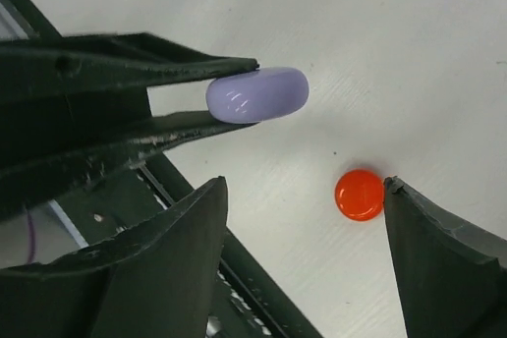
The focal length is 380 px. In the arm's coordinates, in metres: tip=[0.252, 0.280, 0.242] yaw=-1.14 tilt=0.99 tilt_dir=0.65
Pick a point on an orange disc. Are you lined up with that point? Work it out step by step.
Orange disc: pixel (360, 192)
Going straight down, the gripper lands at: (380, 173)
Error right in the picture: about -0.016 m
Error up in the picture: about -0.017 m
Picture right, in the arm's axes = (cos(yaw), sin(yaw)) = (cos(-1.14), sin(-1.14)) = (0.418, -0.909)
Picture up, in the arm's axes = (-sin(yaw), cos(yaw)) = (0.909, 0.418)
Move = error right * picture right + error up * picture up = -0.016 * (0.418, -0.909) + (-0.017) * (0.909, 0.418) = (-0.022, 0.007) m
Goal = tip + move = (0.252, 0.280) + (-0.022, 0.007) = (0.230, 0.287) m
Length of the move = sqrt((-0.022)^2 + 0.007^2) = 0.023 m
Lined up (within 0.02 m)? 0.023 >= 0.02, so no
